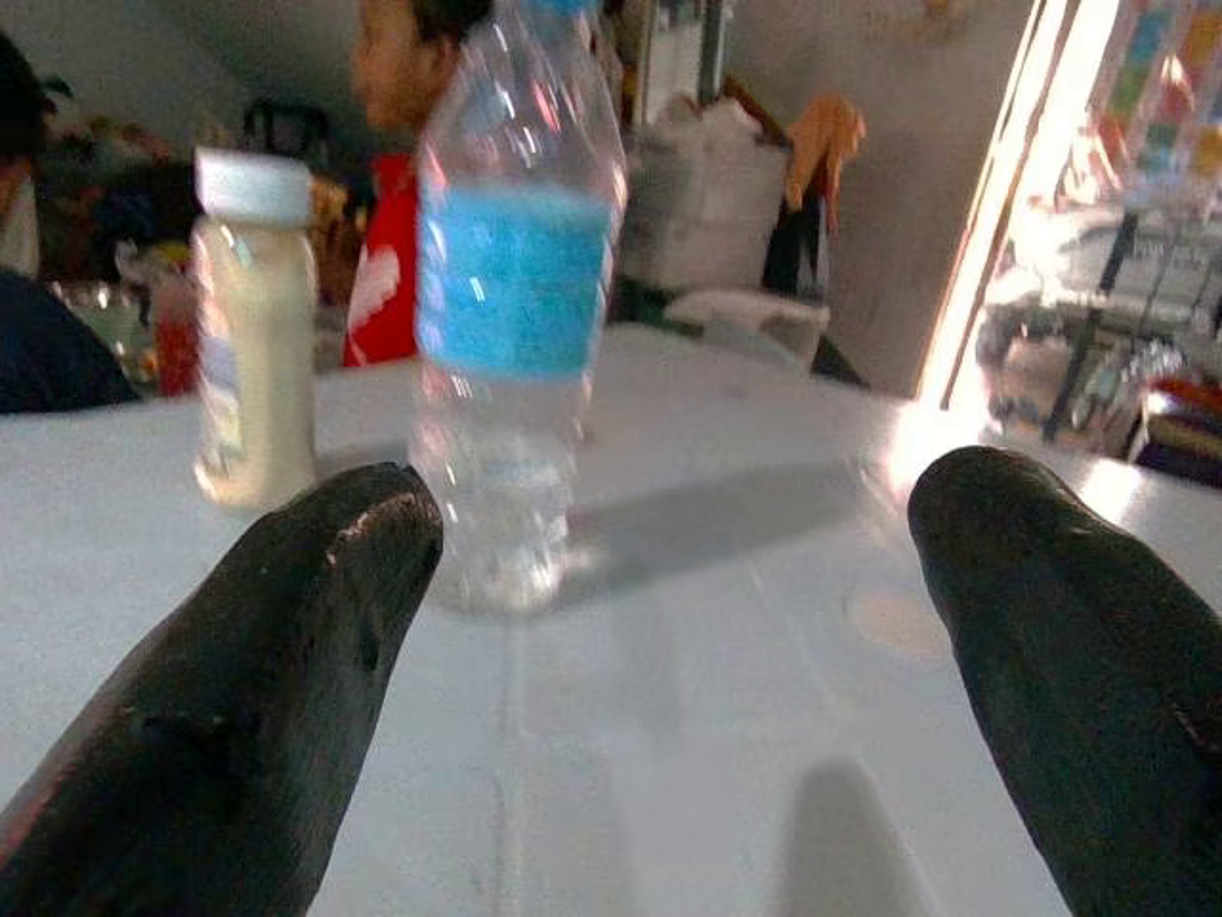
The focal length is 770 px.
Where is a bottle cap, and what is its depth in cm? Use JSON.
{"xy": [239, 186], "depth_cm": 27.3}
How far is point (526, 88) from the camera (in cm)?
21.4
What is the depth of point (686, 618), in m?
0.302
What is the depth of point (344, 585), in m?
0.071
